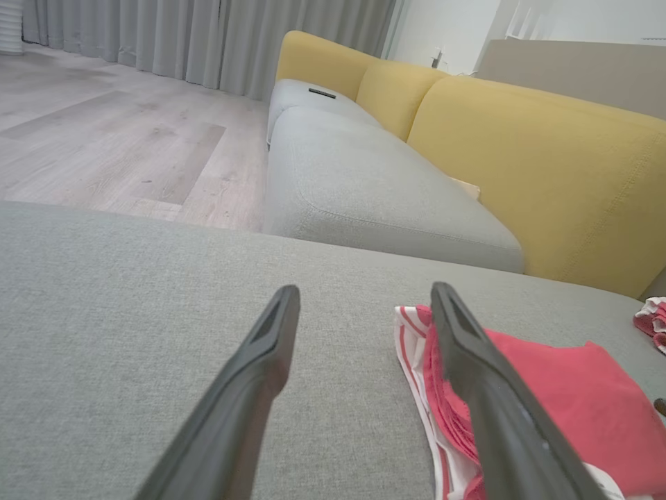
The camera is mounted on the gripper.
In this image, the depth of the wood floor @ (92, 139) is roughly 148.8 cm.
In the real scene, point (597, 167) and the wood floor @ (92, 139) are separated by 178.3 cm, point to point.
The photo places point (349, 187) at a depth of 68.7 cm.
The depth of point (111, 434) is 17.2 cm.
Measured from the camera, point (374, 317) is 30.0 cm away.
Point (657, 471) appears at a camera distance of 18.3 cm.
